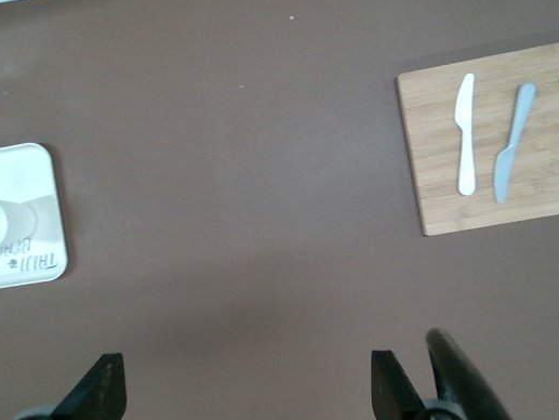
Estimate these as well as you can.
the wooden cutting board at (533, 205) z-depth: 60 cm
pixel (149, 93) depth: 64 cm
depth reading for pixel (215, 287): 65 cm
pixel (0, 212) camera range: 59 cm
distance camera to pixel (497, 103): 60 cm
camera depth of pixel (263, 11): 63 cm
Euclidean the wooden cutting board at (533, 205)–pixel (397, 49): 30 cm
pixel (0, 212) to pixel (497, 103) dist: 73 cm
